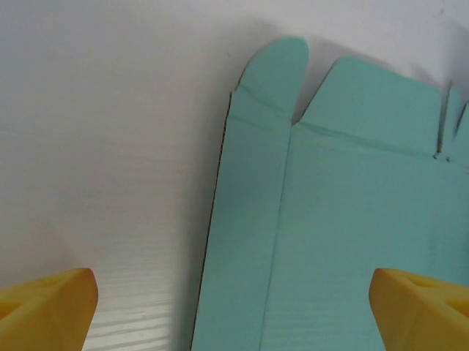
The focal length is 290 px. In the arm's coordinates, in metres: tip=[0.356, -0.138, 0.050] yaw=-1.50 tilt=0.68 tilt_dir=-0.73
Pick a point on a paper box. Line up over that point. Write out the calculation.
Paper box: at (330, 220)
Spot straight below the gripper: (197, 255)
Offset right in the image ≈ 0.079 m
Offset up in the image ≈ 0.008 m
Image right, in the arm's axes = (cos(yaw), sin(yaw)) = (cos(-1.50), sin(-1.50)) = (0.071, -0.997)
Image up, in the arm's axes = (-sin(yaw), cos(yaw)) = (0.997, 0.071)
Move = offset right × image right + offset up × image up = 0.079 × (0.071, -0.997) + 0.008 × (0.997, 0.071) = (0.014, -0.078) m
Goal = tip + move = (0.356, -0.138) + (0.014, -0.078) = (0.370, -0.216) m
Length of the move = √(0.014² + (-0.078)²) = 0.079 m
Lined up before the move (within 0.02 m)? 0.079 ≥ 0.02, so no
